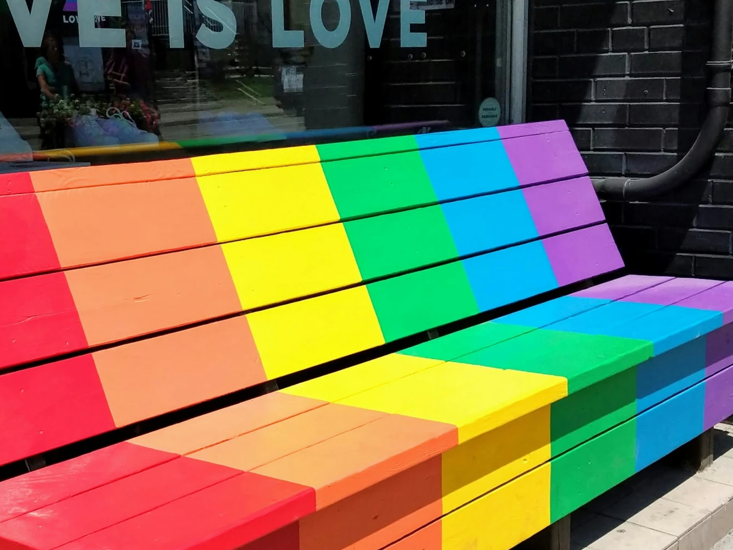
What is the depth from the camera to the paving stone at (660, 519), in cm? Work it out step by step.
Edges: (620, 517), (711, 510)
True size parallel to the image plane ≈ 31.1 cm
Size in the image = √((711 − 620)² + (517 − 510)²) = 91 px
Focal length ≈ 1190 px
Distance = focal length × true size / size in the image = 1190 × 31.1 / 91 = 406.7 cm
